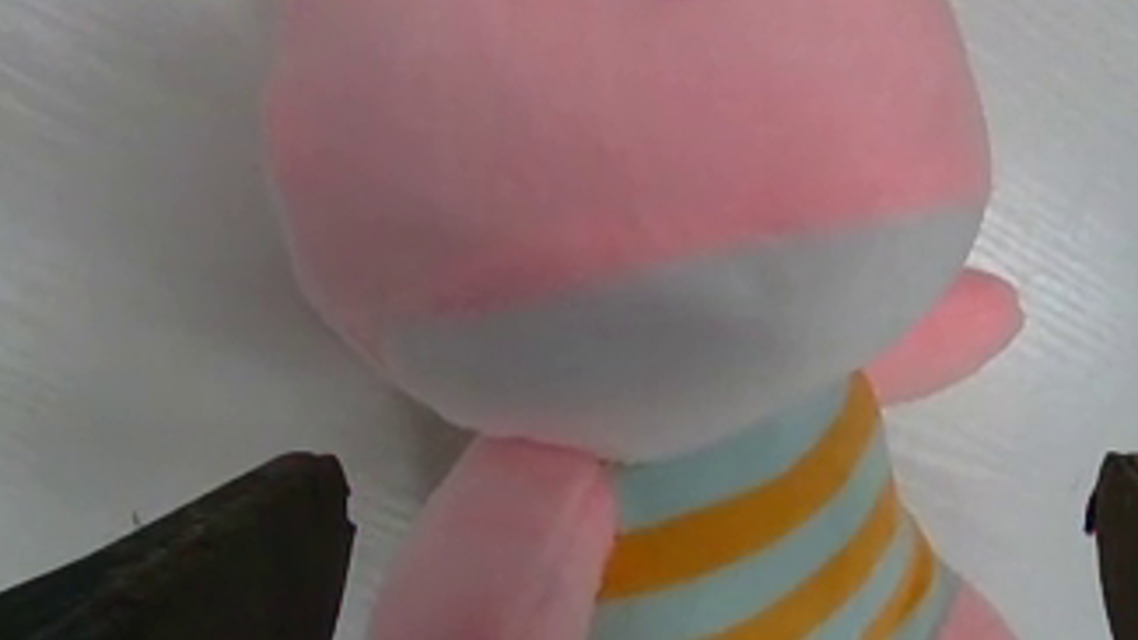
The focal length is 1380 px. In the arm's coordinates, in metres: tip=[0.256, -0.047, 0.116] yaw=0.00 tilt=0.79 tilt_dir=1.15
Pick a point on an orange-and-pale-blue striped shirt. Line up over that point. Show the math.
Orange-and-pale-blue striped shirt: at (775, 592)
Where the gripper would land: (639, 418)
Offset right in the image ≈ 0.023 m
Offset up in the image ≈ -0.031 m
Image right, in the arm's axes = (cos(yaw), sin(yaw)) = (cos(0.00), sin(0.00)) = (1.000, 0.000)
Image up, in the arm's axes = (-sin(yaw), cos(yaw)) = (0.000, 1.000)
Move = offset right × image right + offset up × image up = 0.023 × (1.000, 0.000) + (-0.031) × (0.000, 1.000) = (0.023, -0.031) m
Goal = tip + move = (0.256, -0.047) + (0.023, -0.031) = (0.279, -0.078) m
Length of the move = √(0.023² + (-0.031)²) = 0.039 m
Lined up already (within 0.02 m)? 0.039 ≥ 0.02, so no
